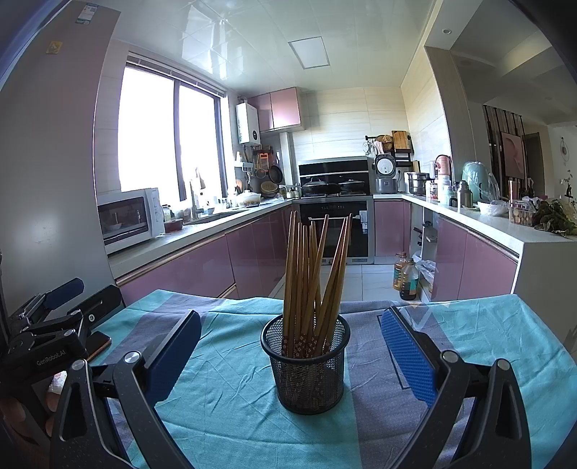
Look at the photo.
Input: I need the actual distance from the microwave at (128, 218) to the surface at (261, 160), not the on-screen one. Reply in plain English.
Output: The direct distance between the microwave at (128, 218) and the surface at (261, 160) works out to 2.21 m.
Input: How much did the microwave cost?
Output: I can't tell its price from the photo.
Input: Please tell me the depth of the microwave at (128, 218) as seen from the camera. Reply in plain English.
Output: The microwave at (128, 218) has a depth from the camera of 0.77 m.
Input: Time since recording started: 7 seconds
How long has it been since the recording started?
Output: It has been 7 seconds.
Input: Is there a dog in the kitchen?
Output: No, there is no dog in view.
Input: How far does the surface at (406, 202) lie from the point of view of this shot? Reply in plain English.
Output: Looking through the camera, the surface at (406, 202) is about 2.02 m away.
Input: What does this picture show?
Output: It shows a kitchen with purple cabinets and, in front, a black mesh holder of chopsticks on a blue and grey cloth between black gripper arms.
